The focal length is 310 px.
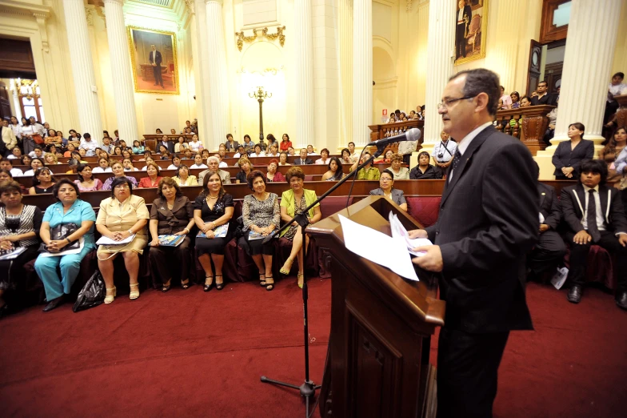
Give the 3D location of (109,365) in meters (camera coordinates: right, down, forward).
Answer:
(-1.41, 1.08, 2.16)

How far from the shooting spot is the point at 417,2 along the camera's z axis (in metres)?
11.3

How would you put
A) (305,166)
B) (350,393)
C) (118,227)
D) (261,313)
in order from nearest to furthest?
(350,393)
(261,313)
(118,227)
(305,166)

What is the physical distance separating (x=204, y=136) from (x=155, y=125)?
176 inches

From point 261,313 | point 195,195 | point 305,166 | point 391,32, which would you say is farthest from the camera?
point 391,32

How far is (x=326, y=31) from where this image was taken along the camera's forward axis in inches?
357

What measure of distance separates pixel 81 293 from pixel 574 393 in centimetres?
389

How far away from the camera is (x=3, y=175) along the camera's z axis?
3.88 metres

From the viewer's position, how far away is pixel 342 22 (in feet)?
29.9

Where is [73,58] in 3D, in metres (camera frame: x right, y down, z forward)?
(-7.27, -4.53, 9.47)

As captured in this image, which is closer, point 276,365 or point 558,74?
point 276,365

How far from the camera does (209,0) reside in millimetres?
9828

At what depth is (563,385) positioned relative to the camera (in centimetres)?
183

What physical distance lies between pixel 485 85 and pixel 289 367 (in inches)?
75.6

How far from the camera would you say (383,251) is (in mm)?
884

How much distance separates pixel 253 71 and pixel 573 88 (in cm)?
888

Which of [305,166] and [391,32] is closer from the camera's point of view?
[305,166]

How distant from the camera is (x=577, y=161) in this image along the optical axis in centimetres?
417

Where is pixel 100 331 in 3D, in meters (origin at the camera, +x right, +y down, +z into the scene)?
(-1.75, 1.01, 2.58)

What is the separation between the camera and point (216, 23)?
32.8ft

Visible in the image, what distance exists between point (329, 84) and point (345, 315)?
9327mm

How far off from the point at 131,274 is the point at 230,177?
303cm
